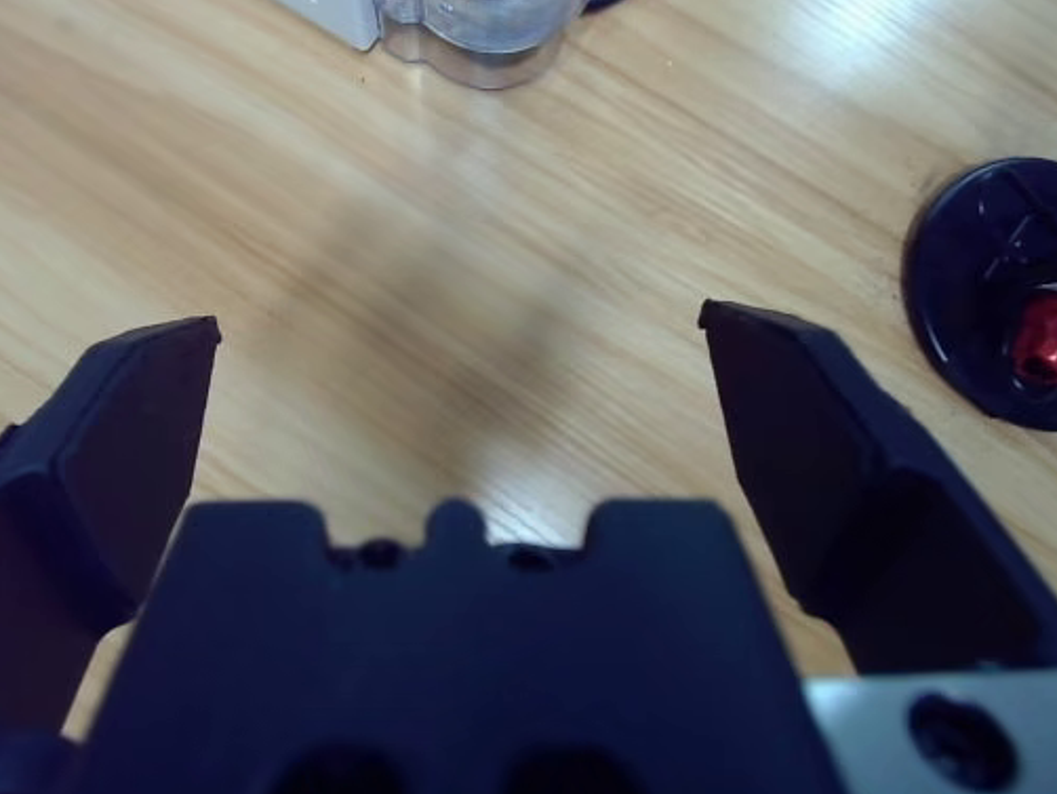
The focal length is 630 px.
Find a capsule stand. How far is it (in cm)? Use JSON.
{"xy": [1013, 291], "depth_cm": 23.4}
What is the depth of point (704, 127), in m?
0.260
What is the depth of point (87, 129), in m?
0.256
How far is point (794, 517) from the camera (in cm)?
9.2
